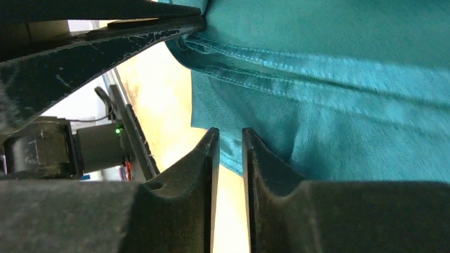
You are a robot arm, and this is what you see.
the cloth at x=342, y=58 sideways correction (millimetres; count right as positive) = 41
